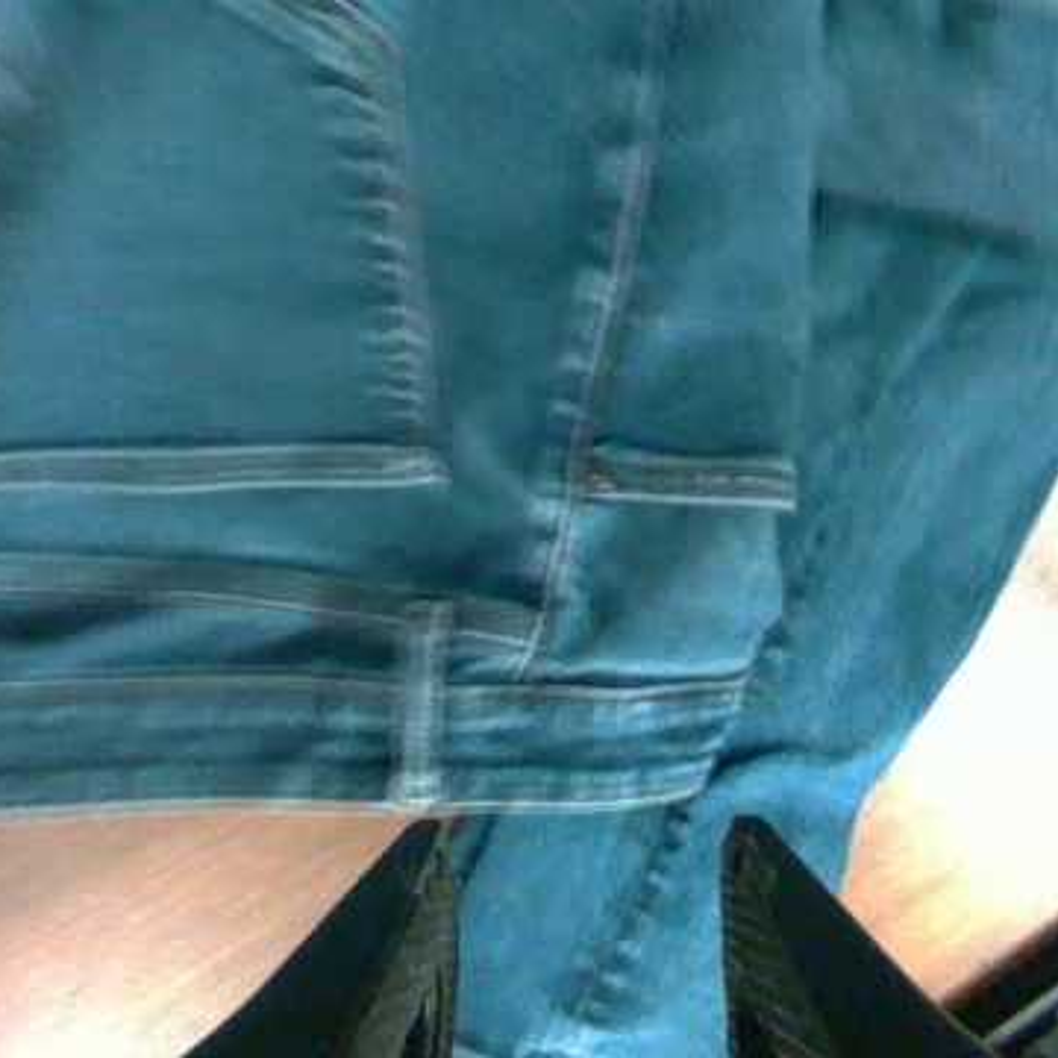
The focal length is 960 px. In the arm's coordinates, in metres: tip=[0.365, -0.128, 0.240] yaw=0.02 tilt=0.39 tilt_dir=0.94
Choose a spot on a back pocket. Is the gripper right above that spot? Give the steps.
Back pocket: pixel (177, 348)
Where the gripper would land: (428, 535)
Offset right in the picture ≈ -0.072 m
Offset up in the picture ≈ 0.058 m
Picture right, in the arm's axes = (cos(yaw), sin(yaw)) = (cos(0.02), sin(0.02)) = (1.000, 0.020)
Picture up, in the arm's axes = (-sin(yaw), cos(yaw)) = (-0.020, 1.000)
Move = offset right * picture right + offset up * picture up = -0.072 * (1.000, 0.020) + 0.058 * (-0.020, 1.000) = (-0.073, 0.057) m
Target = tip + move = (0.365, -0.128) + (-0.073, 0.057) = (0.292, -0.071) m
Distance to move = sqrt((-0.073)^2 + 0.057^2) = 0.093 m
Lined up (within 0.02 m)? 0.093 >= 0.02, so no
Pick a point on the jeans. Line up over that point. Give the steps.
Jeans: pixel (1009, 245)
Where the gripper would land: (428, 535)
Offset right in the picture ≈ 0.209 m
Offset up in the picture ≈ 0.101 m
Picture right, in the arm's axes = (cos(yaw), sin(yaw)) = (cos(0.02), sin(0.02)) = (1.000, 0.020)
Picture up, in the arm's axes = (-sin(yaw), cos(yaw)) = (-0.020, 1.000)
Move = offset right * picture right + offset up * picture up = 0.209 * (1.000, 0.020) + 0.101 * (-0.020, 1.000) = (0.207, 0.105) m
Target = tip + move = (0.365, -0.128) + (0.207, 0.105) = (0.572, -0.023) m
Distance to move = sqrt(0.207^2 + 0.105^2) = 0.232 m
Lined up before moving (within 0.02 m)? 0.232 >= 0.02, so no
